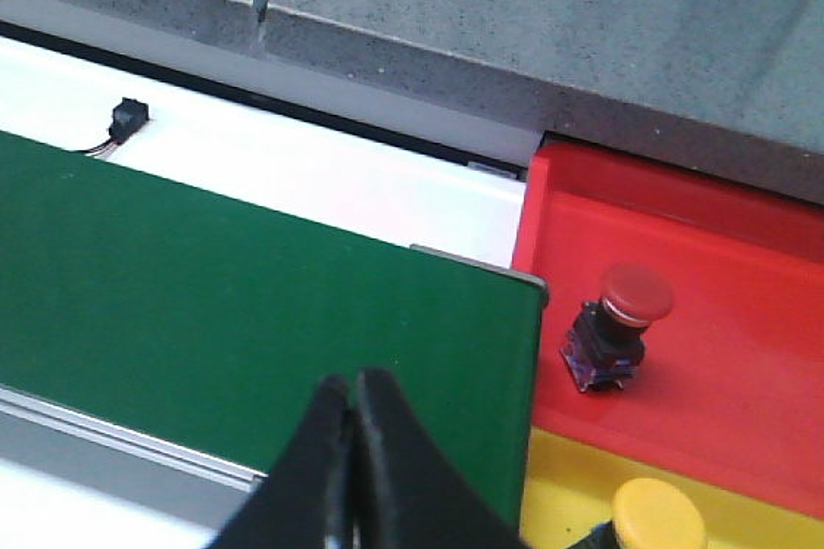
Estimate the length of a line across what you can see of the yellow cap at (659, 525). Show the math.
True size ≈ 3.7 cm
Endpoints: (614, 525), (704, 525)
Apparent size = 704 - 614 = 90 px
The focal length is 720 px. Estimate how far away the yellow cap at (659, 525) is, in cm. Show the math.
Distance from the camera = focal length × true size / apparent size = 720 × 3.7 / 90 = 29.6 cm
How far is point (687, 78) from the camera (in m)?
0.524
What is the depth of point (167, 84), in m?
0.593
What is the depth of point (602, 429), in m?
0.377
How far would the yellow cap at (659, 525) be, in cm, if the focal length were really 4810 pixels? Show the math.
Distance from the camera = focal length × true size / apparent size = 4810 × 3.7 / 90 = 197.7 cm
